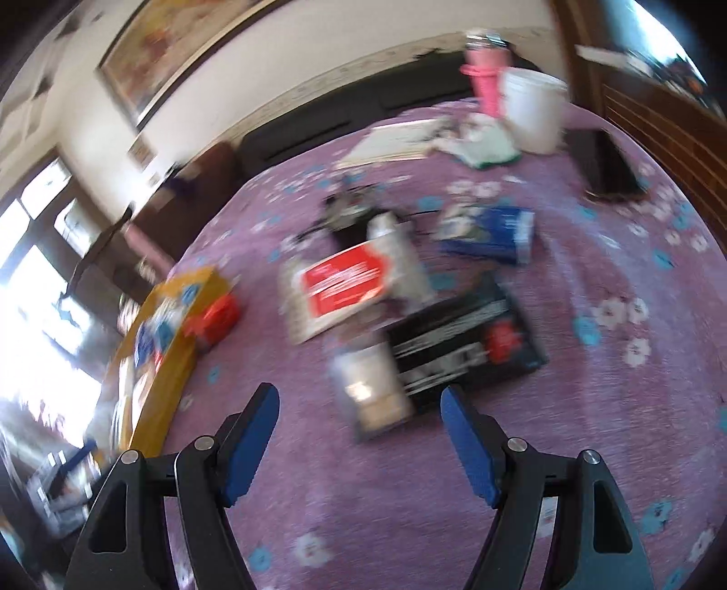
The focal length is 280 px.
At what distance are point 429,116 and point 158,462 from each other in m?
0.644

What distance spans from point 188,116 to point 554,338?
244.9cm

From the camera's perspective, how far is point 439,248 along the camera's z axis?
23.9cm

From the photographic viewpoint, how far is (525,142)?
0.260 m

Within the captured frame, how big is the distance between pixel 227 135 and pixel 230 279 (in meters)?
1.907

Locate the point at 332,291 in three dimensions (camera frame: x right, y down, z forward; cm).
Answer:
(-2.1, -1.7, 21.8)

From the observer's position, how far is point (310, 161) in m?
0.593

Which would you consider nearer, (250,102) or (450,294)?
(450,294)

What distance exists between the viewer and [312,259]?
0.312 metres

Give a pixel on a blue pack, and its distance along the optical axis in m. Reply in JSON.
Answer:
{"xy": [490, 232], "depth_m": 0.192}

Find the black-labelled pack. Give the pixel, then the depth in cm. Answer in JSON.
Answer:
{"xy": [455, 345], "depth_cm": 13.9}

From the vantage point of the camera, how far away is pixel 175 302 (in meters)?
0.381

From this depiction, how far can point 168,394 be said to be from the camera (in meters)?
0.249

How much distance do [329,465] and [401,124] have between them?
604 mm

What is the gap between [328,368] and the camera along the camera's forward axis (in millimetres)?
211

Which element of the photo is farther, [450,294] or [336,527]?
[450,294]

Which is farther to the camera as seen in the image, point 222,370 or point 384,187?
point 384,187

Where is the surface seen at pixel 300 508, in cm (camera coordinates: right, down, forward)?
(-3.8, 12.7, 14.7)

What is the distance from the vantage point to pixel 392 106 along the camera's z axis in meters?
1.144

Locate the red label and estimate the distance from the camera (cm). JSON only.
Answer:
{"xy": [350, 281], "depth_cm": 20.8}
